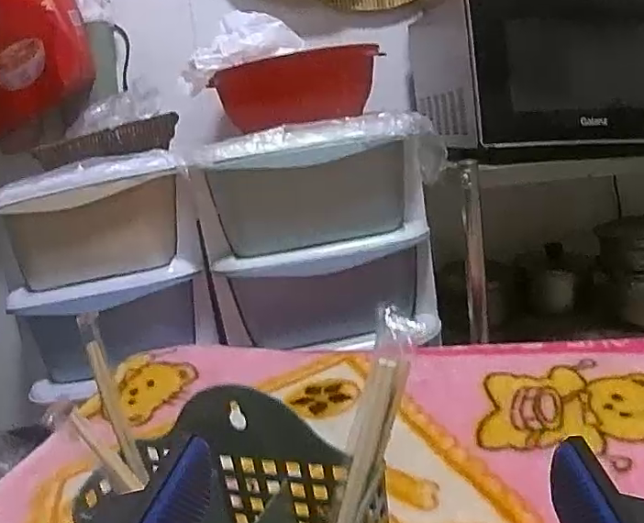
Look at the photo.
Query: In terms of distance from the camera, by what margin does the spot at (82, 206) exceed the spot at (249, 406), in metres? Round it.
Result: approximately 0.50 metres
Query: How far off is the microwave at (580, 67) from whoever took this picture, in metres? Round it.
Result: approximately 0.78 metres
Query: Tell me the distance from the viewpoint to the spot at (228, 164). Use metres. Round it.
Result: approximately 0.78 metres
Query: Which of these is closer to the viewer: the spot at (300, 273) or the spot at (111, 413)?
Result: the spot at (111, 413)
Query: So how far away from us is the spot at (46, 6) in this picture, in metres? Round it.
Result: approximately 0.84 metres
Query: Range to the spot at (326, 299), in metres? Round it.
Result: approximately 0.88 metres
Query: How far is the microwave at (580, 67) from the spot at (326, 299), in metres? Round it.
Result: approximately 0.55 metres
